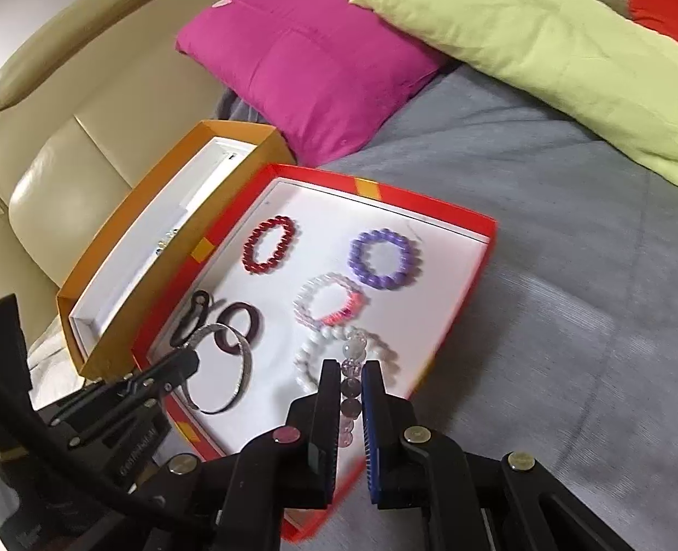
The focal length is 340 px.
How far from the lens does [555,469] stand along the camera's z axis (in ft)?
0.508

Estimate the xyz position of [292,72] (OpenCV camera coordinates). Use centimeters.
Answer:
(-6.0, -25.4, 36.3)

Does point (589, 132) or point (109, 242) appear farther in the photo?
point (109, 242)

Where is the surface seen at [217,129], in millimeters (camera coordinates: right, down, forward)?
(-189, -225, 462)

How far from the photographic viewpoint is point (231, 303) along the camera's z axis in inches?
11.97

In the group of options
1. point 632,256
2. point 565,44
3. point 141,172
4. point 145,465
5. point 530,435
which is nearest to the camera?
point 145,465

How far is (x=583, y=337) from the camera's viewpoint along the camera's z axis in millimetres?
194

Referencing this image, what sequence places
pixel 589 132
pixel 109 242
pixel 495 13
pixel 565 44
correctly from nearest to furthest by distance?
1. pixel 565 44
2. pixel 495 13
3. pixel 589 132
4. pixel 109 242

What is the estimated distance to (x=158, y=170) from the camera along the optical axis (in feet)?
1.460

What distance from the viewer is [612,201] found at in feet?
0.785

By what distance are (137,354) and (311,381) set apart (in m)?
0.207

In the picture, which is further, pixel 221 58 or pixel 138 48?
pixel 138 48

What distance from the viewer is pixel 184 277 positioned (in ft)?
1.114

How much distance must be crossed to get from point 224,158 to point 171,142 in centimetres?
12.3

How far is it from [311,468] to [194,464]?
0.092ft

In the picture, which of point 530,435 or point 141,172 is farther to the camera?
point 141,172

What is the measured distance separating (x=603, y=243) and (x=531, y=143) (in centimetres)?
14.3

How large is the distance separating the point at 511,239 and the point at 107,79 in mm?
677

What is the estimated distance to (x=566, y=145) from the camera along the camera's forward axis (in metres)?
0.290

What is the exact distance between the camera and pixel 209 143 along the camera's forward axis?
439 mm

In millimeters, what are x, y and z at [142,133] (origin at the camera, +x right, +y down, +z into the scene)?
(-327, -235, 453)

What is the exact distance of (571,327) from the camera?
20.1cm

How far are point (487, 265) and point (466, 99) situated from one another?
0.251 metres
